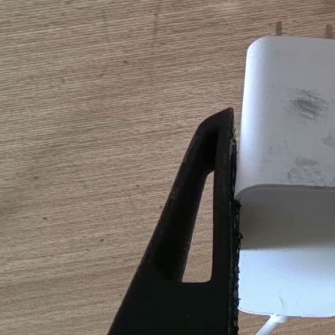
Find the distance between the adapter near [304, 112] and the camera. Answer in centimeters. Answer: Somewhere near 10.9 centimeters.
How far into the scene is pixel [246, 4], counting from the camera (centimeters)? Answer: Estimated at 13.8 centimeters.
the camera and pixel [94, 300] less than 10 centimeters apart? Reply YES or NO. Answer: NO
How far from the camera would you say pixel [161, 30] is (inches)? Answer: About 5.6 inches from the camera.
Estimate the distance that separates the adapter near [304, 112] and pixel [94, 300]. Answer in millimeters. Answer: That's roughly 113 millimeters.
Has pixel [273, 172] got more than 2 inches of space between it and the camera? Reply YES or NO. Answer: YES
